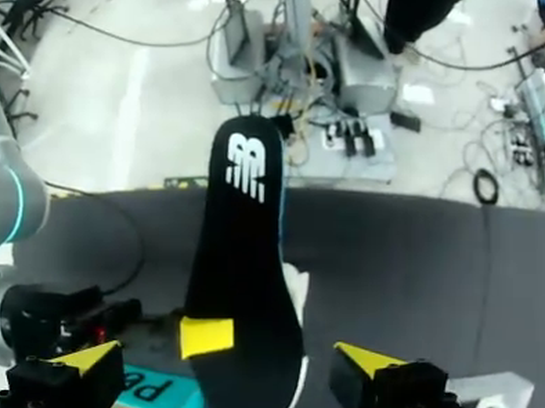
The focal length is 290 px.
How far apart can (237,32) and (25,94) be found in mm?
1993

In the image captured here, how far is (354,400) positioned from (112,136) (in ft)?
5.81

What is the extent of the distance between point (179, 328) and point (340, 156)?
1.14 meters

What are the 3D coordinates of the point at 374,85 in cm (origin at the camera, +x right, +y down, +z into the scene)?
(41.1, -47.5, 104.6)

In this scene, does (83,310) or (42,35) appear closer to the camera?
(83,310)

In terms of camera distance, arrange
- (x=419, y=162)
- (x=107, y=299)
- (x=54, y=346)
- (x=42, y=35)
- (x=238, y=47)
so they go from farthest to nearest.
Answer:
(x=42, y=35)
(x=419, y=162)
(x=238, y=47)
(x=107, y=299)
(x=54, y=346)

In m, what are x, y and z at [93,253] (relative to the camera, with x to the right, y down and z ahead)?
(-0.401, 0.105, 0.562)

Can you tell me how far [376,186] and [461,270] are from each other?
79.9 centimetres

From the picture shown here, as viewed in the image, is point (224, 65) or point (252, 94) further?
point (252, 94)

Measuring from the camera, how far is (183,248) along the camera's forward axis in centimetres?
54.7

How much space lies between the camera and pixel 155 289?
1.757ft

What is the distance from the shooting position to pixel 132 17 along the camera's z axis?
1703mm

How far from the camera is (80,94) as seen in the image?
1593mm

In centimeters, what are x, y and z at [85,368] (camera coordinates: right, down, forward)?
(-5.9, 5.2, 6.9)

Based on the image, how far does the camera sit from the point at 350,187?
125.4 cm

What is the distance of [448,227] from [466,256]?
0.07 metres

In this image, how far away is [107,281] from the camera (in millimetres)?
547

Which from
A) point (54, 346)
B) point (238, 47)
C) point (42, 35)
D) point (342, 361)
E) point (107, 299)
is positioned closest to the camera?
point (342, 361)

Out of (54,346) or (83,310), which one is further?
(83,310)

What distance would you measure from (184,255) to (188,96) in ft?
3.98

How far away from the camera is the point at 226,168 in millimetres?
222

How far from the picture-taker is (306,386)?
1.564ft

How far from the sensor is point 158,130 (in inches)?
57.80
